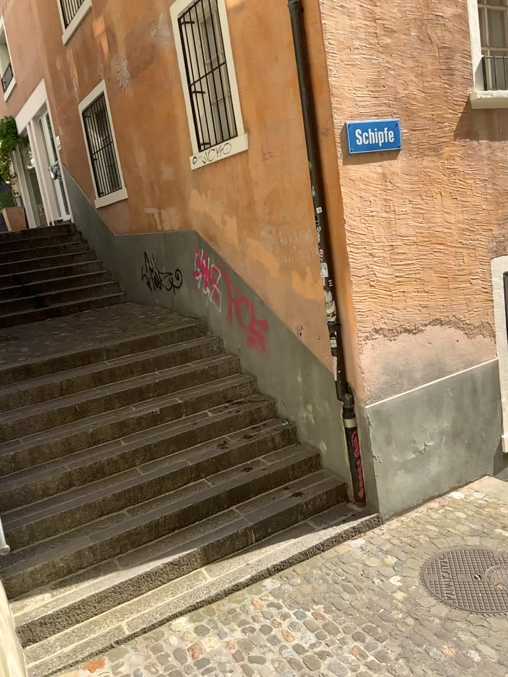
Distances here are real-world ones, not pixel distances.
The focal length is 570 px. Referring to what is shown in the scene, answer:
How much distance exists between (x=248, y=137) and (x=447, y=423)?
9.52 ft

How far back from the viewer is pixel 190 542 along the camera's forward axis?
402 cm

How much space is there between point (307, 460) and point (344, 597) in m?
1.42

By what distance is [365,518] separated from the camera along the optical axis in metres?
4.34

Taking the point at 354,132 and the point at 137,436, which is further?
the point at 137,436

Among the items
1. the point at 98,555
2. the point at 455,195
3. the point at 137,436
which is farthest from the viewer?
the point at 137,436

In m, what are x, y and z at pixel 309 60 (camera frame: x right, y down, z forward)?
(0.37, -1.88, 3.85)

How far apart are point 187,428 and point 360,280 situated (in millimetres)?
2009

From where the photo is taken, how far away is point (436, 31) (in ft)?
13.9

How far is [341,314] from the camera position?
13.5 ft

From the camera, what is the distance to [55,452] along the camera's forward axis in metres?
4.55

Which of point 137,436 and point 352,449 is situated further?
point 137,436

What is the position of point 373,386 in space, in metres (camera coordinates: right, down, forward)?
(0.90, 0.38, 4.31)

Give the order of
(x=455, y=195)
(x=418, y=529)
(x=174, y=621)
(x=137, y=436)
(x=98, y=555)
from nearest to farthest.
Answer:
(x=174, y=621) → (x=98, y=555) → (x=418, y=529) → (x=455, y=195) → (x=137, y=436)

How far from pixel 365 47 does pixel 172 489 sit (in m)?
3.54

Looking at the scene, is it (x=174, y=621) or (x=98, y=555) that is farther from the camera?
(x=98, y=555)

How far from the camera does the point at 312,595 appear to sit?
143 inches

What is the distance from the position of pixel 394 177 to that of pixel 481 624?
9.82 ft

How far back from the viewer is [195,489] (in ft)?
14.5

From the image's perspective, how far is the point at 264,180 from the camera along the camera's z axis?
185 inches

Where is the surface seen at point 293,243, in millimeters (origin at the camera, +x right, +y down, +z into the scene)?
(308, -743, 4504)

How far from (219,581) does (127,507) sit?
93cm

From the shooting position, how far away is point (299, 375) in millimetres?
4797
